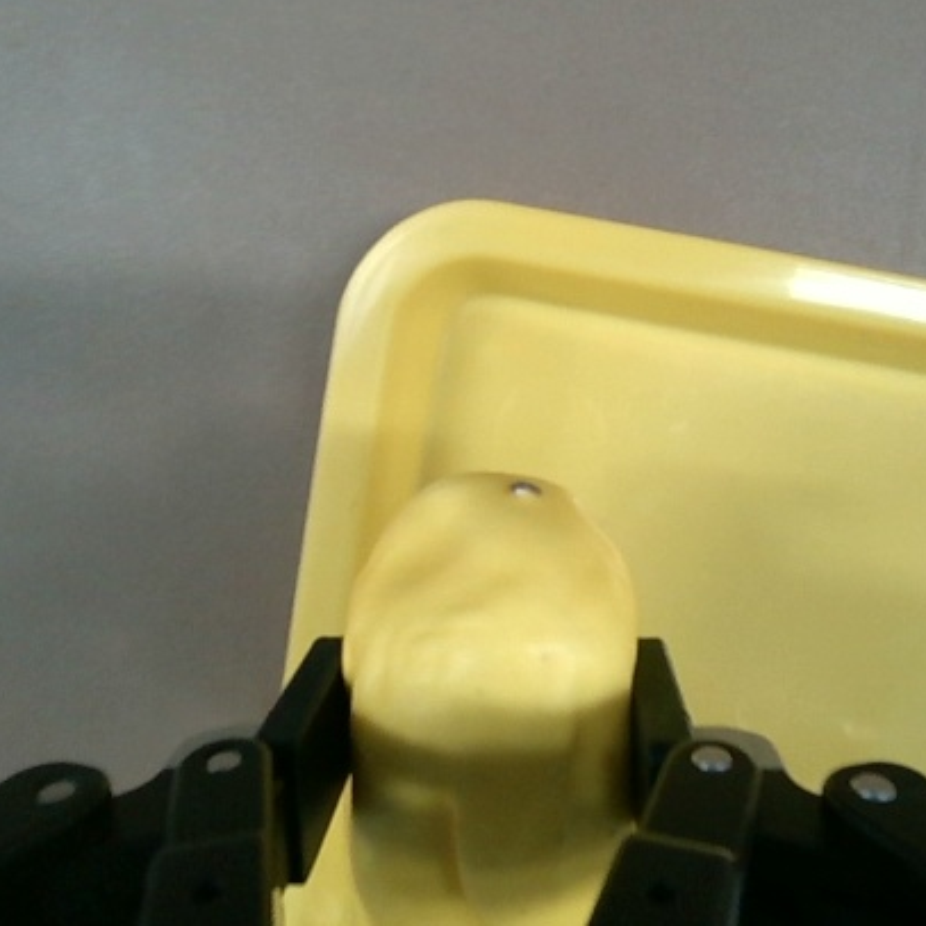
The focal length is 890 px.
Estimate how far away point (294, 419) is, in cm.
26.7
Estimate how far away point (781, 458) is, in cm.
25.6
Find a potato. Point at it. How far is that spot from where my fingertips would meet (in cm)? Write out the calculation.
Where the fingertips would meet: pixel (490, 723), depth ≈ 16.4 cm
Potato: pixel (488, 690), depth ≈ 13.3 cm
Forward = object depth - fingertip depth = 13.3 - 16.4 = -3.1 cm
Right of the fingertips ≈ 0.2 cm
Down from the fingertips ≈ -1.7 cm
Straight-line distance = sqrt(forward^2 + right^2 + down^2) = sqrt((-3.1)^2 + 0.2^2 + (-1.7)^2) = 3.5 cm
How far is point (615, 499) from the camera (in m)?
0.26
